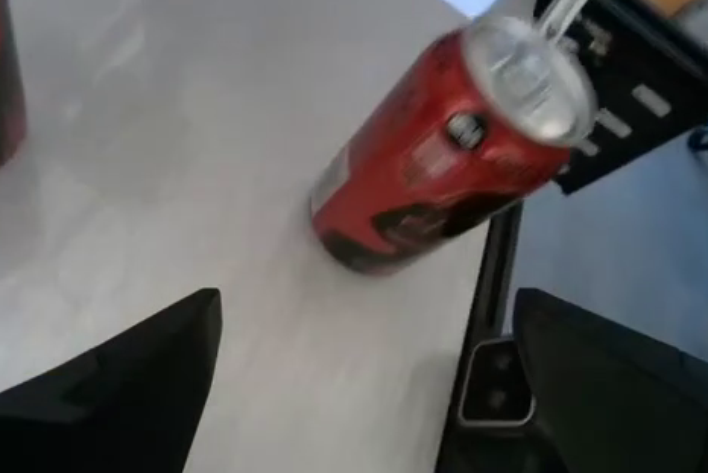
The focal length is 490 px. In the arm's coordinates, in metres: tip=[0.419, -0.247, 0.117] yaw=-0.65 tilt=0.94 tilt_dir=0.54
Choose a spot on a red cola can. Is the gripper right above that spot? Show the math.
Red cola can: pixel (468, 136)
Where the gripper would land: (217, 391)
Offset right in the image ~ 0.043 m
Offset up in the image ~ 0.064 m
Image right, in the arm's axes = (cos(yaw), sin(yaw)) = (cos(-0.65), sin(-0.65)) = (0.796, -0.605)
Image up, in the arm's axes = (-sin(yaw), cos(yaw)) = (0.605, 0.796)
Move = offset right * image right + offset up * image up = 0.043 * (0.796, -0.605) + 0.064 * (0.605, 0.796) = (0.073, 0.025) m
Goal = tip + move = (0.419, -0.247) + (0.073, 0.025) = (0.492, -0.222) m
Length of the move = sqrt(0.073**2 + 0.025**2) = 0.077 m
Lined up (within 0.02 m)? 0.077 >= 0.02, so no
